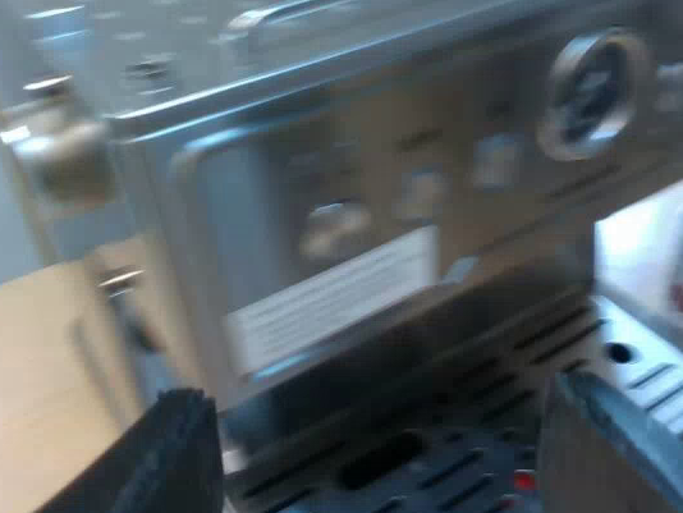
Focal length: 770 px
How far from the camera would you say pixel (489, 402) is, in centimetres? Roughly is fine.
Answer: 45
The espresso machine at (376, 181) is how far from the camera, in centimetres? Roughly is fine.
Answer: 22
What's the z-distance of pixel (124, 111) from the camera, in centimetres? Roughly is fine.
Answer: 18
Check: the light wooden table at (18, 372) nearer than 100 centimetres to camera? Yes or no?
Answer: yes
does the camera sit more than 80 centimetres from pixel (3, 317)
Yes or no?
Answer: no
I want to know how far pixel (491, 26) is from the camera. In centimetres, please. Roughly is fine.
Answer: 22
